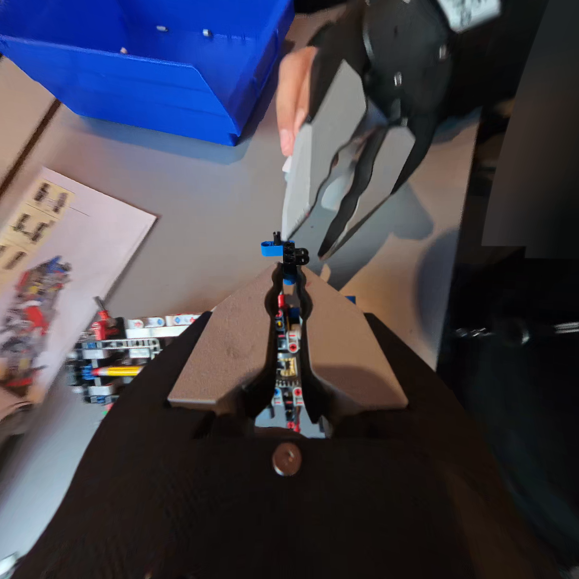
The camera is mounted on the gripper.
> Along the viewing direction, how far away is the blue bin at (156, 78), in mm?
The depth is 240mm.
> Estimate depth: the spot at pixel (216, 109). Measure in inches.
It's 10.0in away.
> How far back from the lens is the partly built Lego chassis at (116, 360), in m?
Roughly 0.207m from the viewpoint.
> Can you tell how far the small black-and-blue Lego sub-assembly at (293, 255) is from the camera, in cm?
Somewhere near 14.1cm.
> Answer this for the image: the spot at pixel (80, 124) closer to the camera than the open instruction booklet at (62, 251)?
Nope.
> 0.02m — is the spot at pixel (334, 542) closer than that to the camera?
Nope.
